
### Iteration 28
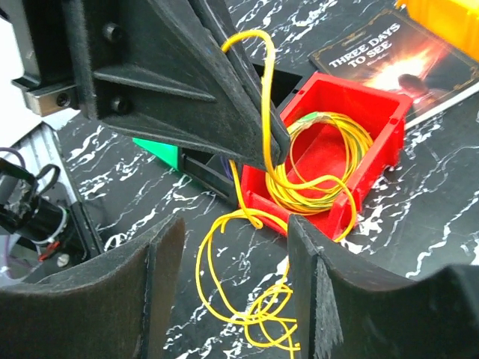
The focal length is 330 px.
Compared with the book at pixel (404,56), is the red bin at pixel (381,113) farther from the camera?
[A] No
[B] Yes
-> [A] No
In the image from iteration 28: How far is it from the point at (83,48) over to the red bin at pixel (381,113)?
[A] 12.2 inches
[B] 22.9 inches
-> [A] 12.2 inches

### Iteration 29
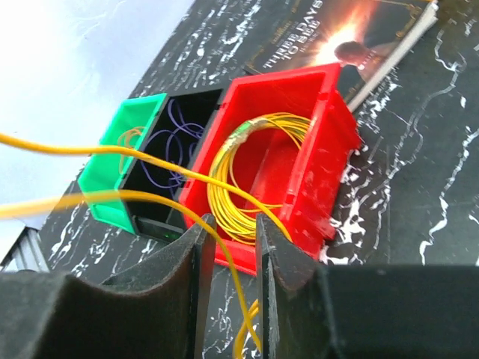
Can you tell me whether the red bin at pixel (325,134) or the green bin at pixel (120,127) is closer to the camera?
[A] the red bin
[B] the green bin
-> [A] the red bin
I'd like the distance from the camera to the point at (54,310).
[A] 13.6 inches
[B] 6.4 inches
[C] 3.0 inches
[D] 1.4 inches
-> [D] 1.4 inches
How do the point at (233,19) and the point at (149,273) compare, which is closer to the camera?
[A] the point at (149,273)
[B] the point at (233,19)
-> [A] the point at (149,273)
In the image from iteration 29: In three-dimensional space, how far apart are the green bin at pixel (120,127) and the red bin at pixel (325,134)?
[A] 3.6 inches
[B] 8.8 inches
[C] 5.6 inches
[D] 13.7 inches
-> [D] 13.7 inches
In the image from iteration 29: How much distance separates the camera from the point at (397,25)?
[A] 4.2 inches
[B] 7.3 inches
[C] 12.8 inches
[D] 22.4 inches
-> [C] 12.8 inches
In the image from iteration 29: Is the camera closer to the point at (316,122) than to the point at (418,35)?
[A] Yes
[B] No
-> [A] Yes
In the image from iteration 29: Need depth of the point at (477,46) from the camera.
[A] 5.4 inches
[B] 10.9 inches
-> [B] 10.9 inches
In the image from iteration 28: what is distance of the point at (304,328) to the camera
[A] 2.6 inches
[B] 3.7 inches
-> [B] 3.7 inches
